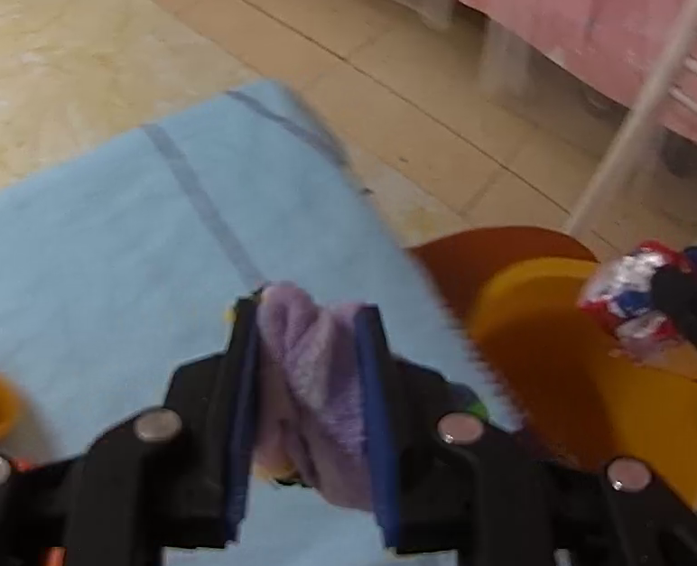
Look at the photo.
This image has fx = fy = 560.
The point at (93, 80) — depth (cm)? The camera is 131.2 centimeters from the point at (93, 80).
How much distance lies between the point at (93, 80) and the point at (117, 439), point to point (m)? 1.505 meters or so.
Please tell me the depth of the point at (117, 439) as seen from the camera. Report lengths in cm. About 7.4 centimeters from the camera.
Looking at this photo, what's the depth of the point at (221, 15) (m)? 1.448 meters, roughly.
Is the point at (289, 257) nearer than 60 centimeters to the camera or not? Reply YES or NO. YES
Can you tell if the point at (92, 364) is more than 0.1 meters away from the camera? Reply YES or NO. YES
